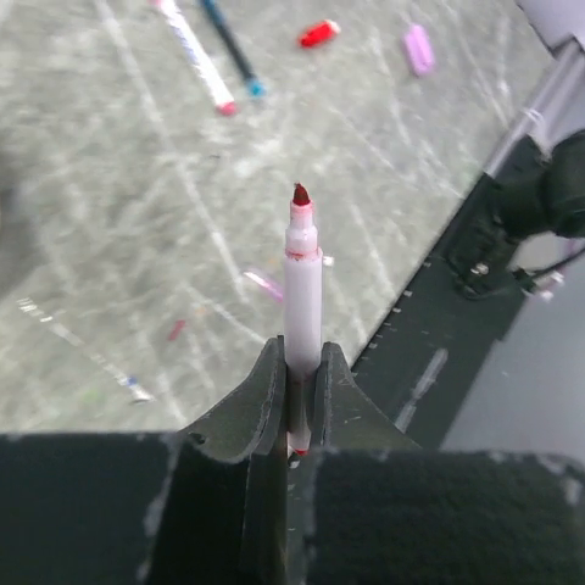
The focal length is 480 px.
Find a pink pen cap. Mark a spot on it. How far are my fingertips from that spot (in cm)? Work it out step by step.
Where the fingertips would meet: at (310, 352), depth ≈ 14.9 cm
Pink pen cap: at (417, 42), depth ≈ 46.0 cm
Forward = object depth − fingertip depth = 46.0 − 14.9 = 31.1 cm
Right of the fingertips ≈ 9.1 cm
Down from the fingertips ≈ -26.4 cm
Straight-line distance = √(forward² + right² + down²) = √(31.1² + 9.1² + (-26.4)²) = 41.8 cm
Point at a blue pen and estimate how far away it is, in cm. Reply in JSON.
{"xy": [229, 37], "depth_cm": 37.6}
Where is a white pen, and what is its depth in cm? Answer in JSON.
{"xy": [302, 265], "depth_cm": 10.3}
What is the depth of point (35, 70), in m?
0.313
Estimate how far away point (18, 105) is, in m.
0.306
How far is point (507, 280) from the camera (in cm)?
49.5
